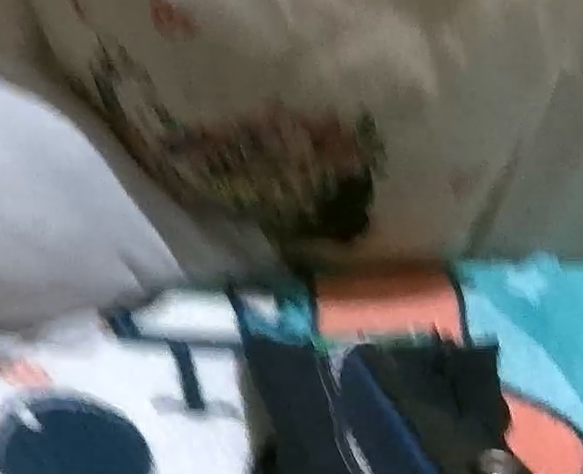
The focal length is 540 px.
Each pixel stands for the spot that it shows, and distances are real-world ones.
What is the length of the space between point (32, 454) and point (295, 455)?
0.16m

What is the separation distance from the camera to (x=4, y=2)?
334mm

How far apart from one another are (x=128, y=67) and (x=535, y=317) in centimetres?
40.6

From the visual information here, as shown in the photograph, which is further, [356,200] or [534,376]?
[534,376]

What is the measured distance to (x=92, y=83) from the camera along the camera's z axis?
32.1cm

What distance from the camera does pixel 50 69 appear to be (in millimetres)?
333

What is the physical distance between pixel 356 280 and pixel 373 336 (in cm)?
6.3

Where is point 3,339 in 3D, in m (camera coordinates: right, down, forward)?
(-0.203, 0.078, 0.344)

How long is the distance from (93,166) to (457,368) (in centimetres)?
26.9

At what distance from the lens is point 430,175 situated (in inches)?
14.47

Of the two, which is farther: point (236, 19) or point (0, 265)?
point (0, 265)

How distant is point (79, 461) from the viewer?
0.30 meters

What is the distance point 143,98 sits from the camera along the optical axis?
314 mm

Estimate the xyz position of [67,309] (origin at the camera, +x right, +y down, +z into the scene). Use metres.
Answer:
(-0.157, 0.054, 0.359)

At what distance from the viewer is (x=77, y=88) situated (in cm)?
33.4

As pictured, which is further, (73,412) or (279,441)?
(73,412)

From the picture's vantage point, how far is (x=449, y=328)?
0.44 m

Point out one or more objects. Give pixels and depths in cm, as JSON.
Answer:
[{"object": "pants", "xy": [331, 453], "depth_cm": 28.0}]
